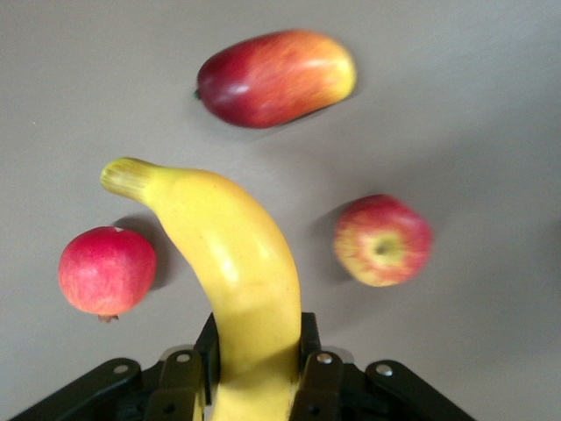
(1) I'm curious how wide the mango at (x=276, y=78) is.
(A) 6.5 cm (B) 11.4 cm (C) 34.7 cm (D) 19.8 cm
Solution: A
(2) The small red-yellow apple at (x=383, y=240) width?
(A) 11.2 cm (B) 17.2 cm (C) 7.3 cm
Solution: C
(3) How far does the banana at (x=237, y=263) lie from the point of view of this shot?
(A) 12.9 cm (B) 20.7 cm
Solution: A
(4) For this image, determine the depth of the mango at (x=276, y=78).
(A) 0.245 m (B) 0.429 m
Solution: A
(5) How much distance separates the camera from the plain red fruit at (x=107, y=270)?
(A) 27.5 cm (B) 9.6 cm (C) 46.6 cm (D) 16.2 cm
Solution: A
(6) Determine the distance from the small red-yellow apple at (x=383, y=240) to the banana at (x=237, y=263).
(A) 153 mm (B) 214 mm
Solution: A
